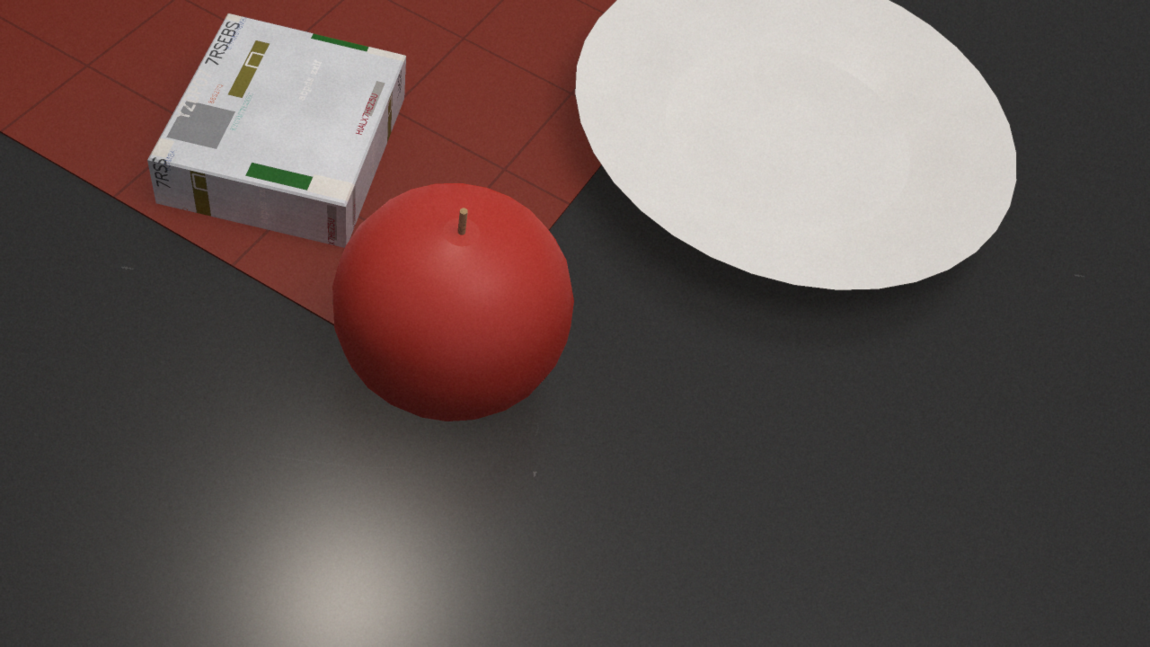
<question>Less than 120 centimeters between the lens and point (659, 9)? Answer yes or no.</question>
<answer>yes</answer>
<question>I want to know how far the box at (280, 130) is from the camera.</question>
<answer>about 46.6 centimeters</answer>
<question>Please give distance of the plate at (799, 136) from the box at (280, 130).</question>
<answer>about 22.3 centimeters</answer>
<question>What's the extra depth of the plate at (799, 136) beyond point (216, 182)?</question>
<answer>about 8.5 centimeters</answer>
